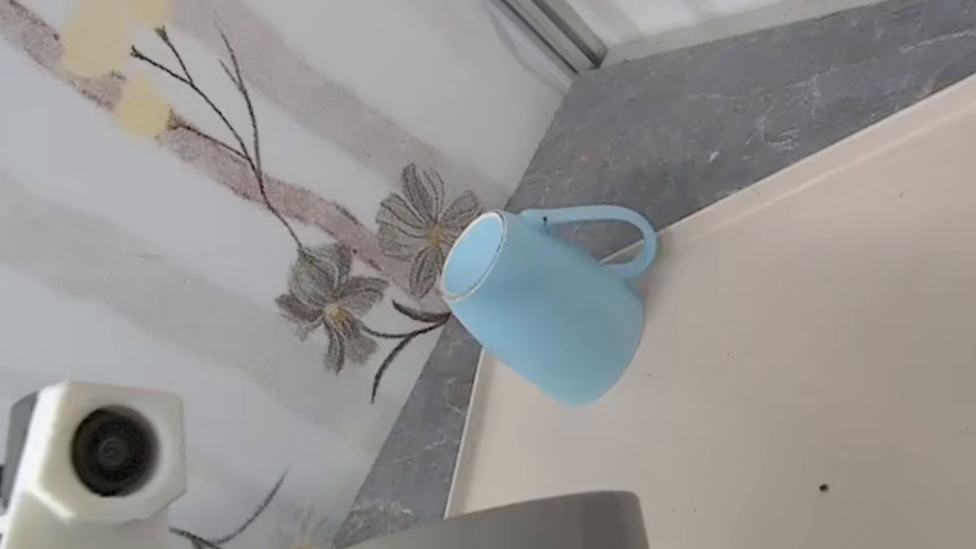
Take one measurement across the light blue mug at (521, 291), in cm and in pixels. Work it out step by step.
True span ≈ 12.2 cm
Edge pixels: (441, 275), (643, 315)
Span in the image = sqrt((643 - 441)^2 + (315 - 275)^2) = 206 px
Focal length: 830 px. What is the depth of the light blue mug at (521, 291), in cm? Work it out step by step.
Distance from the camera = focal length * true span / span in the image = 830 * 12.2 / 206 = 49.2 cm
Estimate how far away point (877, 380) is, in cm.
36.5
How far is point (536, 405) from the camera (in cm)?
54.9
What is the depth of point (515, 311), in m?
0.47
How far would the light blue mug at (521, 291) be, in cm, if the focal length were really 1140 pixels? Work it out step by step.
Distance from the camera = focal length * true span / span in the image = 1140 * 12.2 / 206 = 67.5 cm
